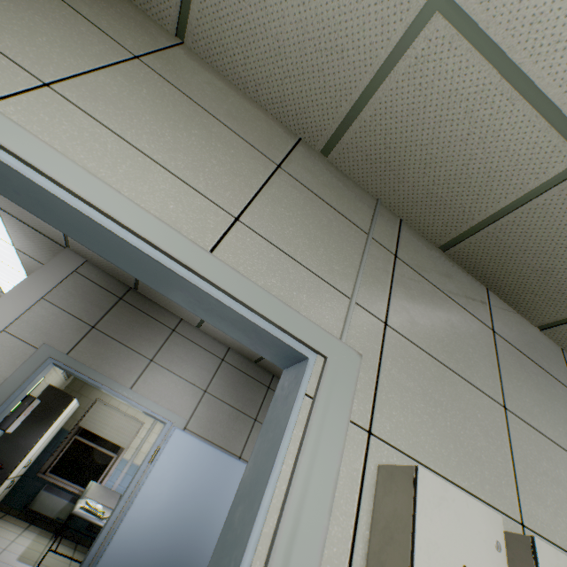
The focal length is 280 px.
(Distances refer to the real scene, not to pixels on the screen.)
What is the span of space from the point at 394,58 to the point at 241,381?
390 cm

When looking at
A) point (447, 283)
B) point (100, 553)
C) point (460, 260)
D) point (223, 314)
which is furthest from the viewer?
point (100, 553)

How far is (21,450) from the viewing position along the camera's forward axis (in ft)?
16.8

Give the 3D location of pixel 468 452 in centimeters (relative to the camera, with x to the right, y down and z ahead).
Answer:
(77, 71, 119)

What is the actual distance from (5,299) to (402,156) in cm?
427

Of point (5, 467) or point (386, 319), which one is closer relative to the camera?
point (386, 319)

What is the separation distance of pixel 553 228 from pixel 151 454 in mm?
4115

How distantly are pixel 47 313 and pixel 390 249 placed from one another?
3893mm

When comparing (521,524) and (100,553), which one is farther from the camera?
(100,553)

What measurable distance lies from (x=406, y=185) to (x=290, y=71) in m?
0.90

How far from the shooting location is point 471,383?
1415 mm

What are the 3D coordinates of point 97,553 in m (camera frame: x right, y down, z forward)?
(-1.76, 2.56, 2.70)

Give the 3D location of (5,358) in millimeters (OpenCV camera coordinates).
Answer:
(-2966, 799, 3027)

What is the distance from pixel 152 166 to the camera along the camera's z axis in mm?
1081

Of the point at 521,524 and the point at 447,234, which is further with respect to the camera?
the point at 447,234

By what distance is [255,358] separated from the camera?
13.8 ft

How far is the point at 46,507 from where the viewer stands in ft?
19.4

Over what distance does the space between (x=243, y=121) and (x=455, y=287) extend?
62.7 inches

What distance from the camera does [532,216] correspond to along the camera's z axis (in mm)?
1568

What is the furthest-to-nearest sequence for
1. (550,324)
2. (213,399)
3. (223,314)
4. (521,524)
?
1. (213,399)
2. (550,324)
3. (521,524)
4. (223,314)

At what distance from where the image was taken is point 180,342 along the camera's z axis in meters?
3.96

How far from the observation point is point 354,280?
135 cm

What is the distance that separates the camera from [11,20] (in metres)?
1.08
